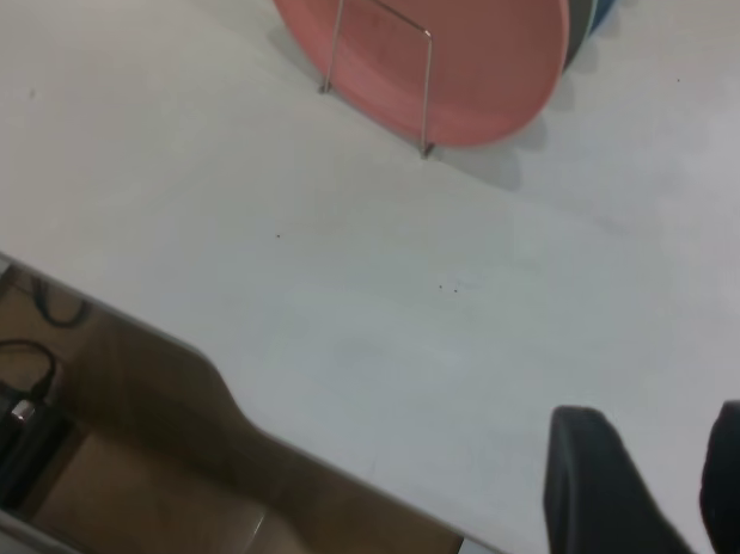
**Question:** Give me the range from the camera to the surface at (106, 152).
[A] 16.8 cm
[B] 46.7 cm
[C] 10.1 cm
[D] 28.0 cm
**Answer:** [B]

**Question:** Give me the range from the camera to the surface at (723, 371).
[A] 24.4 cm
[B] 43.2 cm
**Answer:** [B]

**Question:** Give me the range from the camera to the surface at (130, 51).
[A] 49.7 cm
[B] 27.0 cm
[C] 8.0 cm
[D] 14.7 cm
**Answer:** [A]

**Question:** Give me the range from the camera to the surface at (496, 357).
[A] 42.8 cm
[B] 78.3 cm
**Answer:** [A]

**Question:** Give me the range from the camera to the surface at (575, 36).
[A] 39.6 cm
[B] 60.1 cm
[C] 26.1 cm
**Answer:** [A]

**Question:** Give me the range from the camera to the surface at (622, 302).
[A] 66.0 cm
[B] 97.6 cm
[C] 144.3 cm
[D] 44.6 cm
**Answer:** [D]

